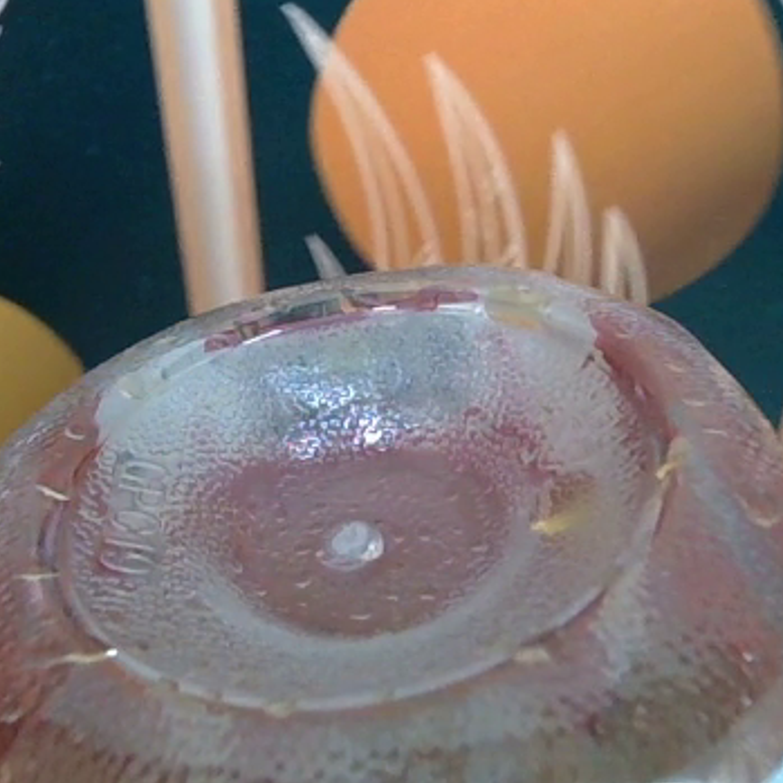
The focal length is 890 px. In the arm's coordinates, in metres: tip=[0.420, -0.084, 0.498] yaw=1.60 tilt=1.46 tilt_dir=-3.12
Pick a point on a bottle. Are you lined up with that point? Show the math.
Bottle: pixel (416, 579)
Going straight down, the gripper lands at: (421, 684)
Gap right in the picture ≈ -0.001 m
Gap up in the picture ≈ -0.011 m, ignoring height (the point only appears above the landing spot because of the viewpoint)
Picture right, in the arm's axes = (cos(yaw), sin(yaw)) = (cos(1.60), sin(1.60)) = (-0.029, 1.000)
Picture up, in the arm's axes = (-sin(yaw), cos(yaw)) = (-1.000, -0.029)
Move = gap right × picture right + gap up × picture up = -0.001 × (-0.029, 1.000) + (-0.011) × (-1.000, -0.029) = (0.011, -0.001) m
Target = tip + move = (0.420, -0.084) + (0.011, -0.001) = (0.431, -0.085) m
Length of the move = √(0.011² + (-0.001)²) = 0.011 m
Lined up (within 0.02 m)? 0.011 < 0.02, so yes
